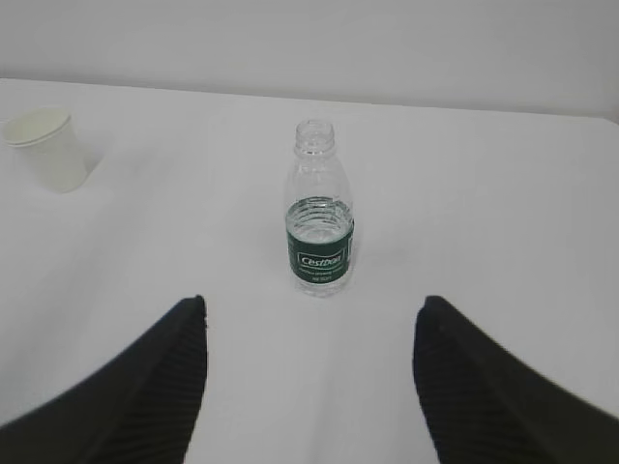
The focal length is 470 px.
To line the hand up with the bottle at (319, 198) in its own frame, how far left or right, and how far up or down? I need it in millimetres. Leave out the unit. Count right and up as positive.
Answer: (+15, -73)
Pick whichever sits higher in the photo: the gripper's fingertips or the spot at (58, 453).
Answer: the gripper's fingertips
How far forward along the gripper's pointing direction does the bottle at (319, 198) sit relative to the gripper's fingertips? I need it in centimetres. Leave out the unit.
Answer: 25.2
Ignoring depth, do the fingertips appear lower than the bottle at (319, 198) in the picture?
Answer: yes
